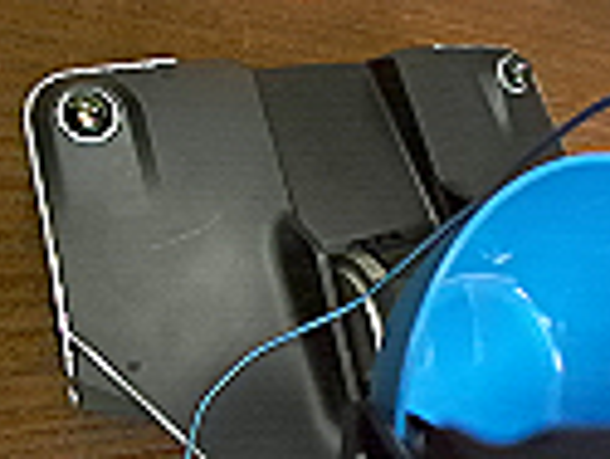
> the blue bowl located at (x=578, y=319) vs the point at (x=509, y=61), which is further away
the point at (x=509, y=61)
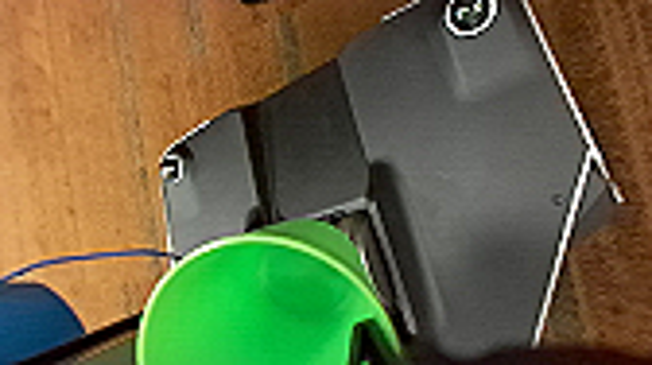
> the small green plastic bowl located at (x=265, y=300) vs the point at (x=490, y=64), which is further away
the point at (x=490, y=64)
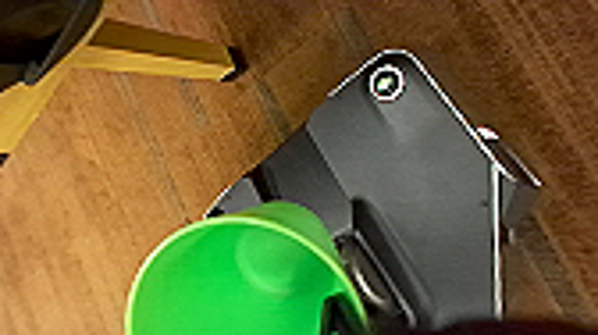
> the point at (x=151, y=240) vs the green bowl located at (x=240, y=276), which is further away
the point at (x=151, y=240)
